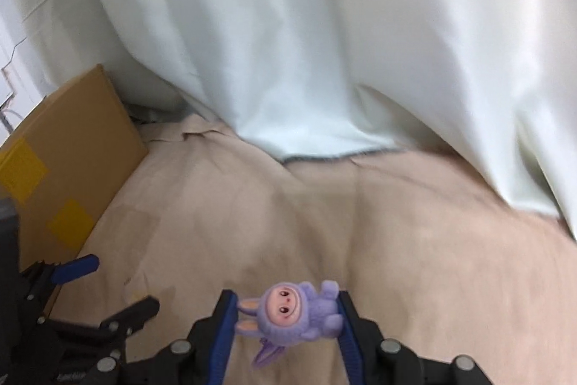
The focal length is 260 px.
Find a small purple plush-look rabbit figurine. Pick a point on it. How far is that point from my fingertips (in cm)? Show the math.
Where the fingertips would meet: pixel (286, 302), depth ~ 12.9 cm
Small purple plush-look rabbit figurine: pixel (289, 314), depth ~ 11.1 cm
Ahead = object depth - fingertip depth = 11.1 - 12.9 = -1.8 cm
Right of the fingertips ~ 0.1 cm
Down from the fingertips ~ 0.0 cm
Distance = sqrt(ahead**2 + right**2 + down**2) = sqrt((-1.8)**2 + 0.1**2 + 0.0**2) = 1.8 cm
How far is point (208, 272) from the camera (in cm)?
22.4
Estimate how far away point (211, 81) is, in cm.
26.3
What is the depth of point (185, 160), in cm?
32.5
